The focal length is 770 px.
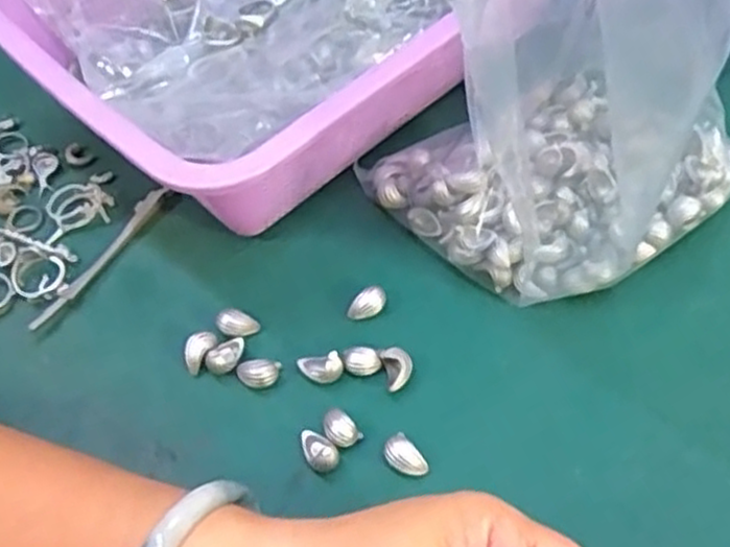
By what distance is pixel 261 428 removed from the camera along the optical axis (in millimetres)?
338

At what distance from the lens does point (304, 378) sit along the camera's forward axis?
34.6 centimetres

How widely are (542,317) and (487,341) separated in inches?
1.13

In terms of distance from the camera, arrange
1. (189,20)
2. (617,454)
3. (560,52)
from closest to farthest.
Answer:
(617,454) → (560,52) → (189,20)

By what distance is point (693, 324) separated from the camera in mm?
355

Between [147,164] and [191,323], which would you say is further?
[191,323]

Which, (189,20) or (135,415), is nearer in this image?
(135,415)

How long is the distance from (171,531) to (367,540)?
6.3cm

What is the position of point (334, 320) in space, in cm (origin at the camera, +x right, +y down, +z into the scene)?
(-1.4, 2.3, 36.4)

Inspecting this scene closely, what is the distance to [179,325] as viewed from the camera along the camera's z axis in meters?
0.368

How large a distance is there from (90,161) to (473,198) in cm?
21.8

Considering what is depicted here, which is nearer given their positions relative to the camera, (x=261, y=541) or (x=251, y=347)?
(x=261, y=541)

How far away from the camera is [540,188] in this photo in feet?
1.209

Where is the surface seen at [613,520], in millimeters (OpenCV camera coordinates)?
(100, 99, 307)

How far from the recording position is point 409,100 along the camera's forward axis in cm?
41.2

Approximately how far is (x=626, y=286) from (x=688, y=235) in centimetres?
4.7

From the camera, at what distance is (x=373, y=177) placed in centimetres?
40.9

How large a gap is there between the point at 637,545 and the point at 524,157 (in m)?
0.180

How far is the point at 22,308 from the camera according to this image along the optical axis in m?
0.378

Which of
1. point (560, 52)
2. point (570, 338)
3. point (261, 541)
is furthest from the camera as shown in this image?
point (560, 52)

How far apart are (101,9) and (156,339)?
0.651 feet

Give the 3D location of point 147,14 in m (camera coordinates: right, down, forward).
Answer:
(-0.126, -0.151, 0.444)

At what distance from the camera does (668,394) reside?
0.336 m
